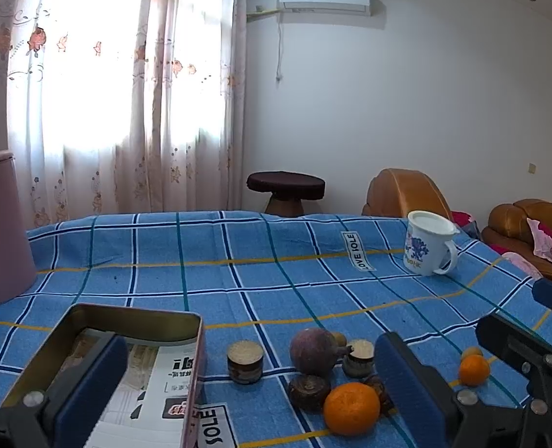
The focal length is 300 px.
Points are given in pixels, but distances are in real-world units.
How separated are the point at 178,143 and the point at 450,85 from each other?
2.31m

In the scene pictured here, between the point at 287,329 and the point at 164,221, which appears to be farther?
the point at 164,221

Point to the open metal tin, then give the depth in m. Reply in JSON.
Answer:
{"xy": [141, 326], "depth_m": 0.274}

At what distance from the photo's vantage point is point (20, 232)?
32.9cm

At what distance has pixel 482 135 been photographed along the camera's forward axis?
84.38 inches

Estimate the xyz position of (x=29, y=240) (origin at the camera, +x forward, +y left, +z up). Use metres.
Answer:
(0.412, 0.454, -0.019)

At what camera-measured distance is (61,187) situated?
3.173ft

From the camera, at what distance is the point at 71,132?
990 millimetres

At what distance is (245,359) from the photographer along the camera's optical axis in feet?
0.81

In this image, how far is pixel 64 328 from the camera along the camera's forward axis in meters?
0.23

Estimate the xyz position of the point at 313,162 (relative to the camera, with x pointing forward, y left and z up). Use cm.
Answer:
(260.6, -33.5, 54.7)

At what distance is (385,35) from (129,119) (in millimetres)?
2216

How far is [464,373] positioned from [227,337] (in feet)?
0.89

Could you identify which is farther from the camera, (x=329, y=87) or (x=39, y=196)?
(x=329, y=87)

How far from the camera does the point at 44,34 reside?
2.184 feet

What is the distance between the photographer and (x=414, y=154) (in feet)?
7.77

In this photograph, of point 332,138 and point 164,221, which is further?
point 332,138

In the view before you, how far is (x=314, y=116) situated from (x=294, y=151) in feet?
1.20
